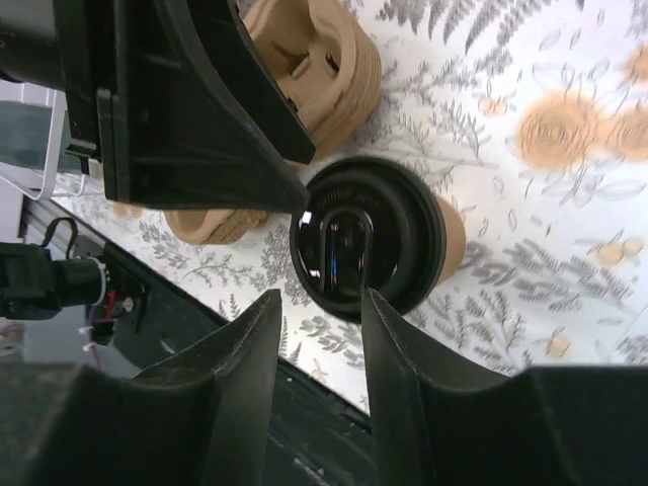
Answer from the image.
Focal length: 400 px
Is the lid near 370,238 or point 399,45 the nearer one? the lid near 370,238
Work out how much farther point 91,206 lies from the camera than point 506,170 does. 32.2 centimeters
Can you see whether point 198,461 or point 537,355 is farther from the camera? point 537,355
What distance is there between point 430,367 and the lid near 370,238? 11.5 centimeters
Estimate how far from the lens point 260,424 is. 10.2 centimeters
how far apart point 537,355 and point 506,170 11.9 centimeters
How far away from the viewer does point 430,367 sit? 7.8 centimeters
